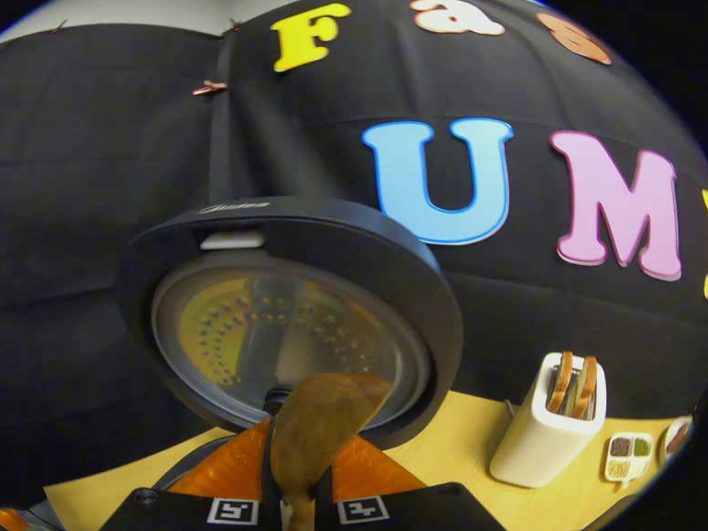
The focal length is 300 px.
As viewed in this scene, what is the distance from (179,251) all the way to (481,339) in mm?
610

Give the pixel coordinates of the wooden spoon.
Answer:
(317, 425)

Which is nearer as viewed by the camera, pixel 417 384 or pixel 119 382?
pixel 417 384

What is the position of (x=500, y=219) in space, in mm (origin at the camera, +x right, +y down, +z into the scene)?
(299, -108, 535)

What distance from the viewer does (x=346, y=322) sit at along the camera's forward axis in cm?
17.4

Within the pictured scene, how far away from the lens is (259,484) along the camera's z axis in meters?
0.07

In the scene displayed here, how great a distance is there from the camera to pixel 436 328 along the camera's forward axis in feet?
0.44

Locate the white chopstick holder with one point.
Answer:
[548, 434]

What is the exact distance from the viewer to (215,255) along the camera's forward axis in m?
0.13

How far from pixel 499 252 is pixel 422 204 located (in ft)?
0.67

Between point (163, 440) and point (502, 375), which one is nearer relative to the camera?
point (502, 375)

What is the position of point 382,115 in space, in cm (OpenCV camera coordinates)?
(8.8, -41.0, 62.3)

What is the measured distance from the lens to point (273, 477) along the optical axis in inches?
2.94

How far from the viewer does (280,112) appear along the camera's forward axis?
27.71 inches

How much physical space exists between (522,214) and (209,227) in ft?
1.87

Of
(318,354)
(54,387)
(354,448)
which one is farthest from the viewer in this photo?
(54,387)

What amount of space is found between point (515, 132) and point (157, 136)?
104.6 cm

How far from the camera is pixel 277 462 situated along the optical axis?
79 mm

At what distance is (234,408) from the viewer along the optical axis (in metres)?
0.23
